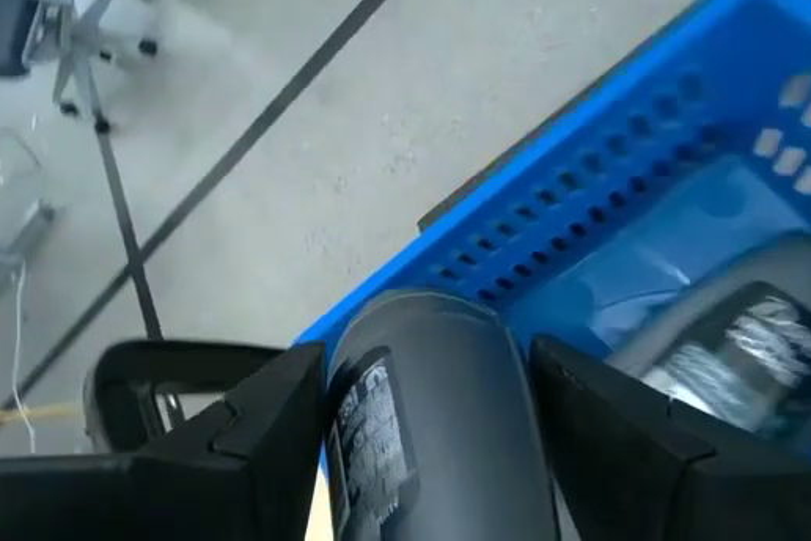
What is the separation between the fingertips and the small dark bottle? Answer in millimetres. 25 mm
